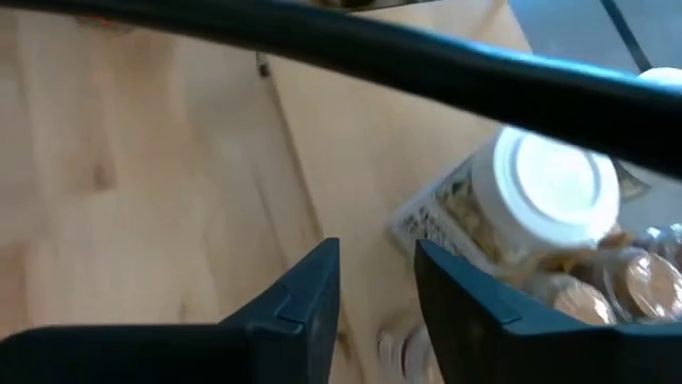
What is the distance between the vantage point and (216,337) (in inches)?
1.36

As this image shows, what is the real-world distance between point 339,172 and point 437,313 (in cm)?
13.4

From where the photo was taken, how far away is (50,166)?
22.4 cm

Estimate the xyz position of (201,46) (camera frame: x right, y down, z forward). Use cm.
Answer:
(-11.1, -11.4, 26.5)

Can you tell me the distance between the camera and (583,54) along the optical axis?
150.2 cm

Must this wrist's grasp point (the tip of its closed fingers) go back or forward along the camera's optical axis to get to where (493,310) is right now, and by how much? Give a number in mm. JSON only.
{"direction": "back", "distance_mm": 48}

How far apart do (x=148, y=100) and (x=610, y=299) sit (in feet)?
0.997

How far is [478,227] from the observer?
0.130m

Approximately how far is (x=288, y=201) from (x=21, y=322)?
169 millimetres

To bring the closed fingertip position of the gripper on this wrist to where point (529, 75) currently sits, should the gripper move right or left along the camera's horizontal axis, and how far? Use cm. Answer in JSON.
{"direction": "right", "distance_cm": 1.7}

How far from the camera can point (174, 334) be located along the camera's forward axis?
0.035 meters

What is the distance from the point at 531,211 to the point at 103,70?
0.943ft

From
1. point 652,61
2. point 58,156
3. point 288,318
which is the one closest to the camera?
point 288,318

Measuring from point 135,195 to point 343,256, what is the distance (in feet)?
0.480

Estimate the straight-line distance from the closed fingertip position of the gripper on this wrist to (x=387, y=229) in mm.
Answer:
97

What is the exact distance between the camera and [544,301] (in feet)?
0.510

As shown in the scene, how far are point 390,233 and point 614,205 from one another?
0.112m

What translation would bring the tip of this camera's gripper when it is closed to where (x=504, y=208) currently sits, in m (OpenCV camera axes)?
(0.041, -0.014, 0.002)

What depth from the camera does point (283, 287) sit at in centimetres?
7.2

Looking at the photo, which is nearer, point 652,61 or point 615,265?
point 615,265

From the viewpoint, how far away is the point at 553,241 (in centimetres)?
11.0

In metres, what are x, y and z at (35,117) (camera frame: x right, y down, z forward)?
(-0.209, -0.051, 0.231)

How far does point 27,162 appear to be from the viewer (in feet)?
0.729

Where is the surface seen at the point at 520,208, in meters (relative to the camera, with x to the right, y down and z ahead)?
(0.055, 0.005, 0.108)

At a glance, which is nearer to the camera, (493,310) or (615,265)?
(493,310)

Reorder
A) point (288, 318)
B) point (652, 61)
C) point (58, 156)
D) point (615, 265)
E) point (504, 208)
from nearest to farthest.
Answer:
1. point (288, 318)
2. point (504, 208)
3. point (615, 265)
4. point (58, 156)
5. point (652, 61)

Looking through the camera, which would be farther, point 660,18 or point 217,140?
point 660,18
